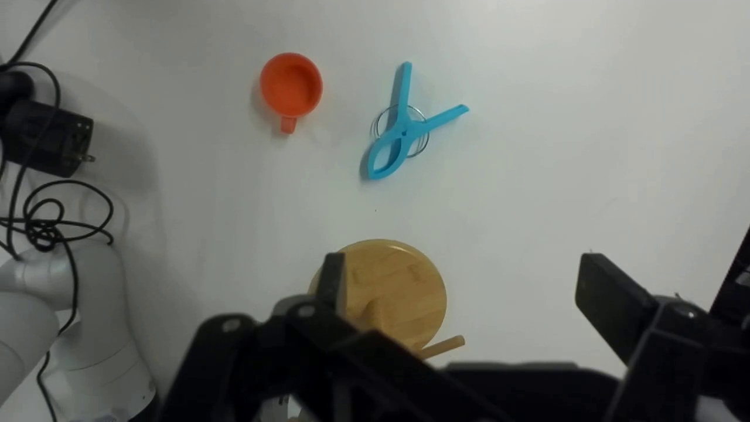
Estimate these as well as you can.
Is pulling the blue peg at column 413, row 127 to the left in the photo a way to move it away from the red-orange cup at column 291, row 85?
No.
Approaching the red-orange cup at column 291, row 85 to sweep it over to the blue peg at column 413, row 127: come at it from the left or right, in camera terms?
Left.
